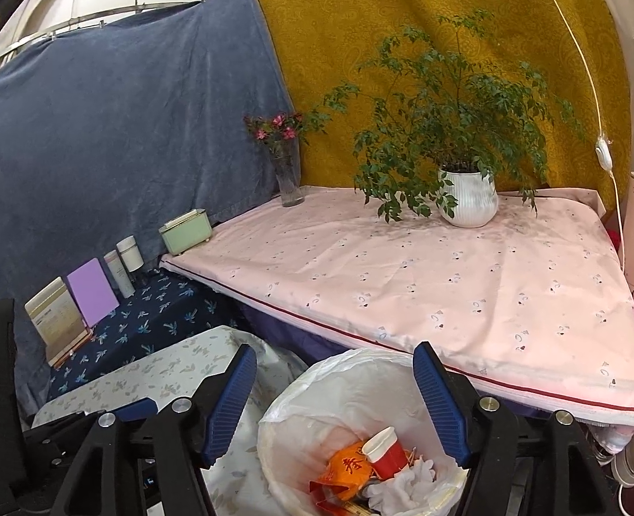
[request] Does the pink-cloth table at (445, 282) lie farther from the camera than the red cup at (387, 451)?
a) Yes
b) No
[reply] a) Yes
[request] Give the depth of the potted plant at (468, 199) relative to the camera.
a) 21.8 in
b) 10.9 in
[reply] a) 21.8 in
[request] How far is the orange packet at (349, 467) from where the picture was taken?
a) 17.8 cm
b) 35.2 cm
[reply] b) 35.2 cm
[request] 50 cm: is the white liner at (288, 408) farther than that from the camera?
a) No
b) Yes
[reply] a) No
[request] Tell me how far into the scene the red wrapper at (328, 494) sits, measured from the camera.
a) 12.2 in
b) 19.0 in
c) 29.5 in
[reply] a) 12.2 in
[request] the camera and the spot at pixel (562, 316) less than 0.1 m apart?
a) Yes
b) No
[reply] b) No
